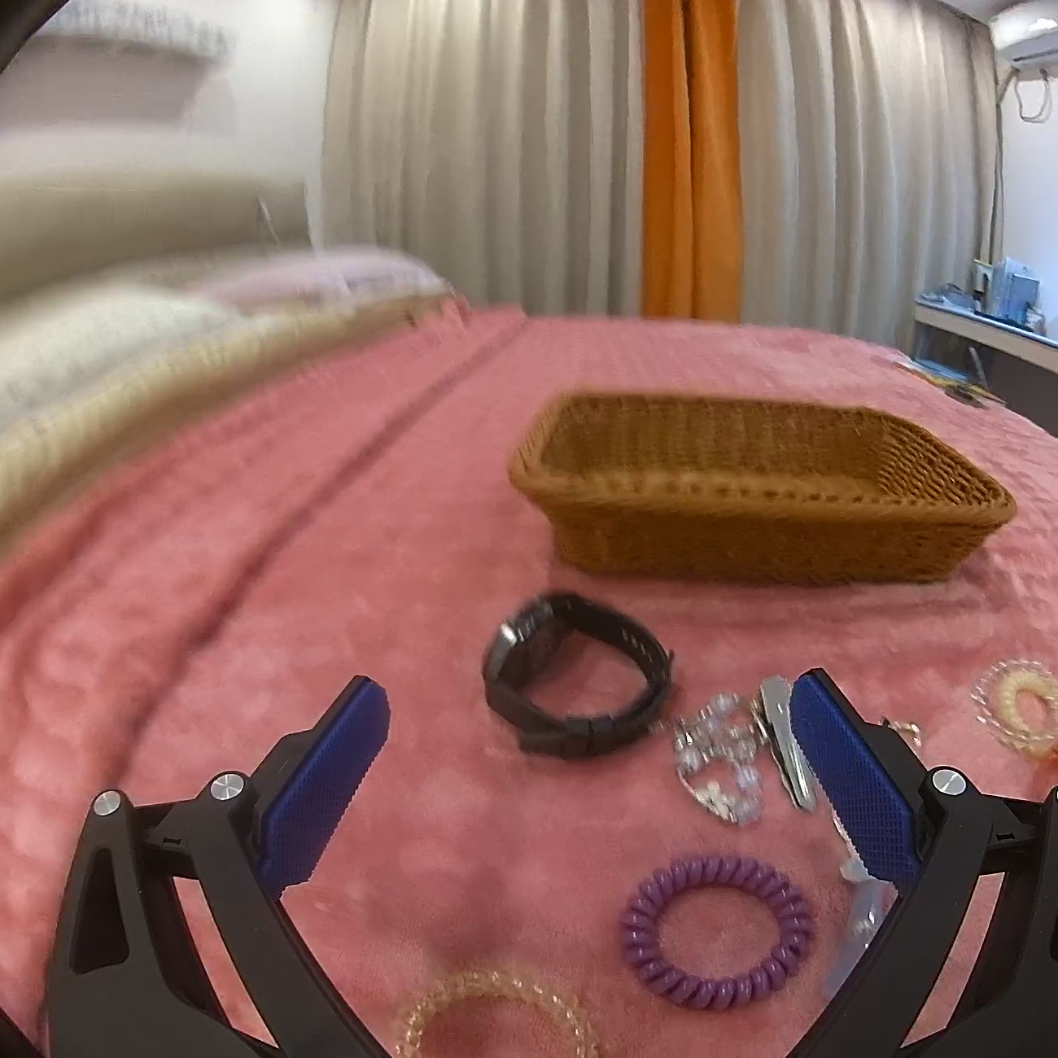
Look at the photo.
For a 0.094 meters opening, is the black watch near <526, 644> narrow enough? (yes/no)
Yes

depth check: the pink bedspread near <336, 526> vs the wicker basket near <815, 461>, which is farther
My answer is the wicker basket.

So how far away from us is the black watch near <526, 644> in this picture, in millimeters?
The camera is 181 millimeters from the black watch near <526, 644>.

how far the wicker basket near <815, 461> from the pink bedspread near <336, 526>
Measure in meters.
About 0.356 meters.

